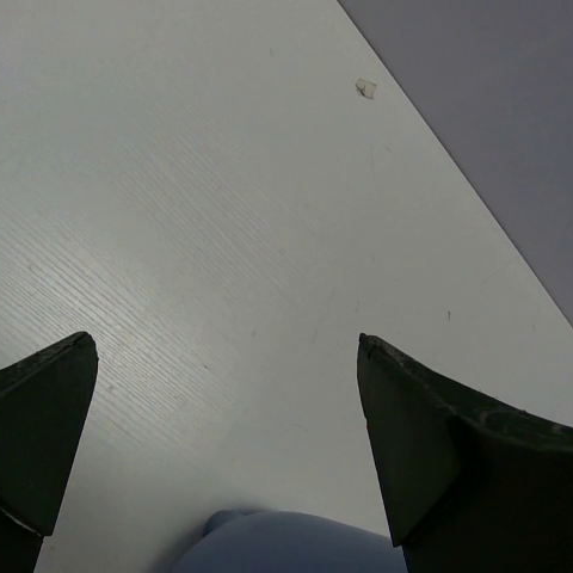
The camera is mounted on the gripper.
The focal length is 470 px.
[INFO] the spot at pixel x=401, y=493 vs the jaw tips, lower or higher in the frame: lower
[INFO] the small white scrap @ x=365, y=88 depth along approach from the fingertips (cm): 40.7
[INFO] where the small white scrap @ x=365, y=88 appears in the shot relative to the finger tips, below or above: above
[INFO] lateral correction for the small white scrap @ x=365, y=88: right
